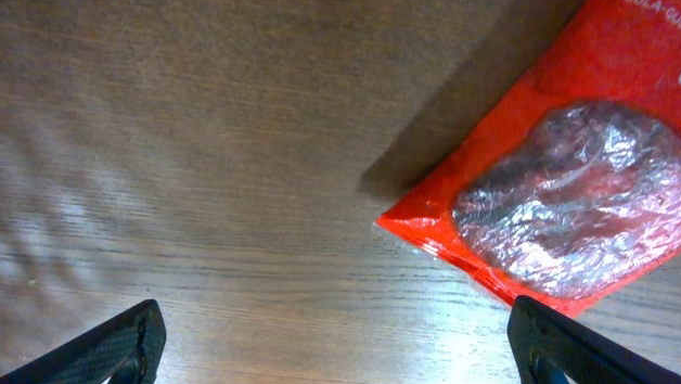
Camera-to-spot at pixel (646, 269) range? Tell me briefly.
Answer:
Roughly 14.3 centimetres.
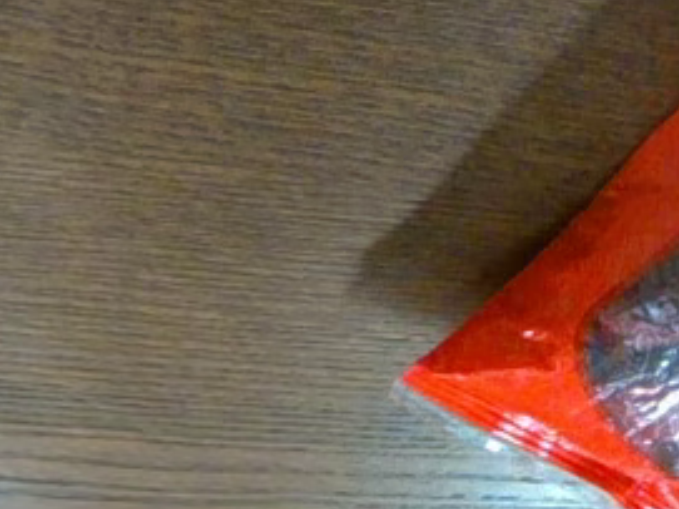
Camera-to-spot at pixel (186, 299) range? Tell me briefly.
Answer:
Roughly 16.8 centimetres.
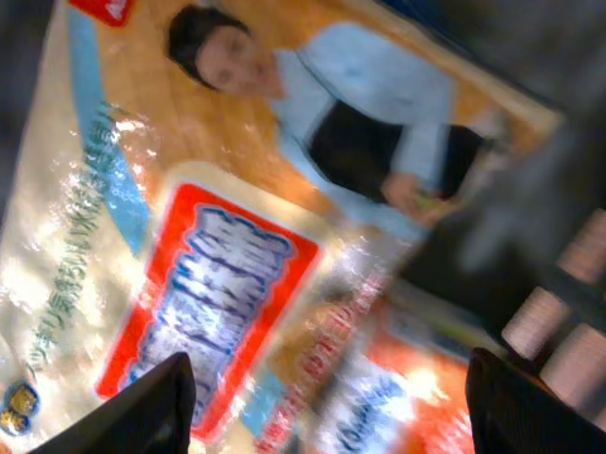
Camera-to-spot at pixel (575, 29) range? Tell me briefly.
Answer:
Roughly 13.2 centimetres.
